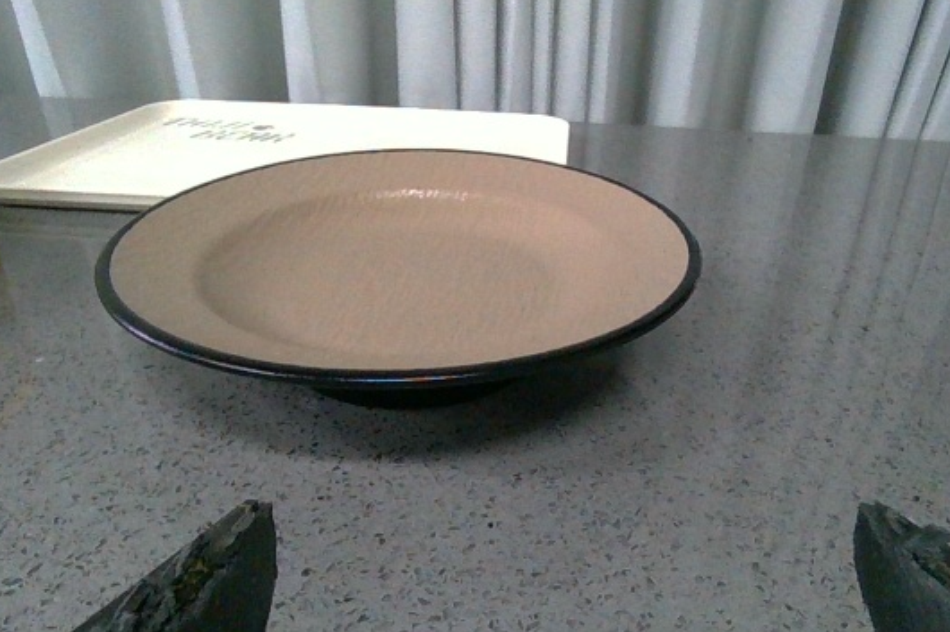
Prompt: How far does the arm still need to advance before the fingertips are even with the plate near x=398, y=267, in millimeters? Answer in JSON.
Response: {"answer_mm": 223}

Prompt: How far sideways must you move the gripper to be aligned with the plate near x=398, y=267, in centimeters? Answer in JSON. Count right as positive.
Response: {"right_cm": -5.0}

